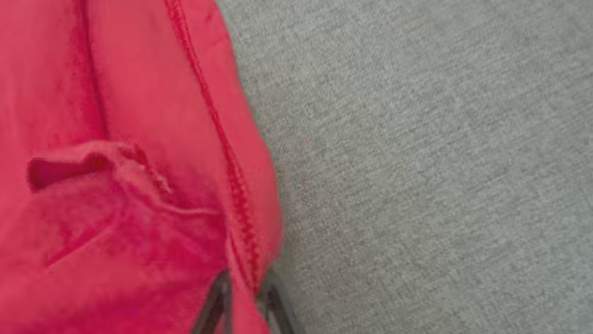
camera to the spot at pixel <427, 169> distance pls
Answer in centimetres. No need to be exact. 13
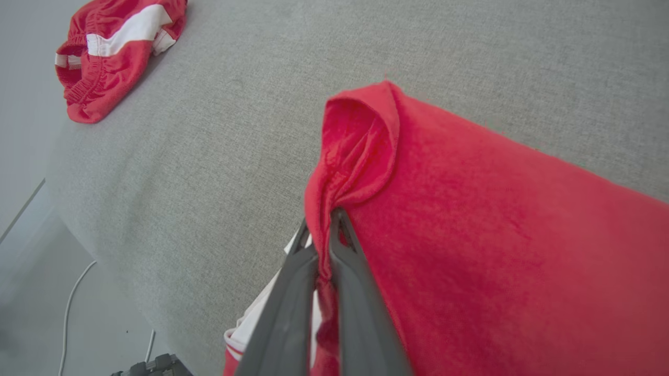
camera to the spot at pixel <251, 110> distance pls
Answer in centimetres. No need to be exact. 21
